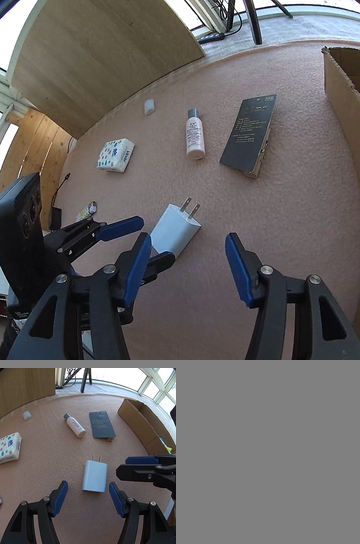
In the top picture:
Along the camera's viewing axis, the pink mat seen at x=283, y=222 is 123mm out.
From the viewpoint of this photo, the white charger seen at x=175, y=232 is 155mm away.
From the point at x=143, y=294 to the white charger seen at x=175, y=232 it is 105mm.
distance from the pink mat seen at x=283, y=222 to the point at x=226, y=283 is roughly 76mm
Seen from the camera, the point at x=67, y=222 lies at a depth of 386mm.
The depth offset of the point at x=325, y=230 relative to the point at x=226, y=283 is -33mm.
